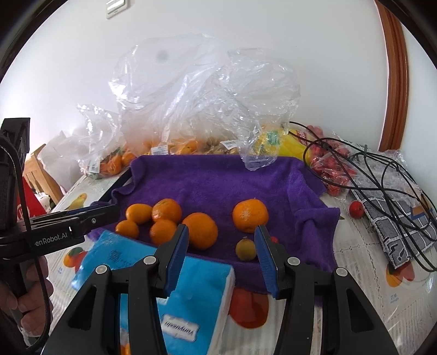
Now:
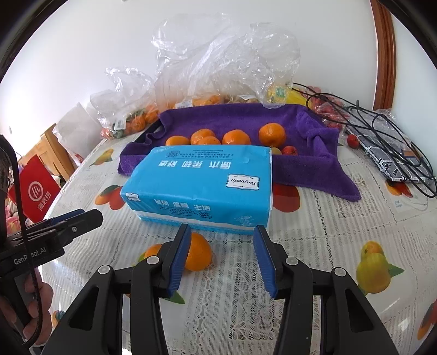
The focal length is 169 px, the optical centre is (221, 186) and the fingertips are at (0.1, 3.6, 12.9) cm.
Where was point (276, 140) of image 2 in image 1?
[254, 226]
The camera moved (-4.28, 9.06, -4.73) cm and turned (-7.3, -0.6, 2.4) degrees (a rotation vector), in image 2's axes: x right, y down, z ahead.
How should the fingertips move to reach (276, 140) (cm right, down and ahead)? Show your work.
In image 1: (254, 226)
Lens distortion: too large to triangulate
Estimated depth ≈ 24.1 cm
Right of the camera ≈ 8.4 cm
Down from the camera ≈ -7.0 cm
Offset = (right, down, depth) − fingertips = (8.4, -7.0, 24.1) − (0.1, 3.6, 12.9) = (8.3, -10.6, 11.2) cm
Between the fingers? no
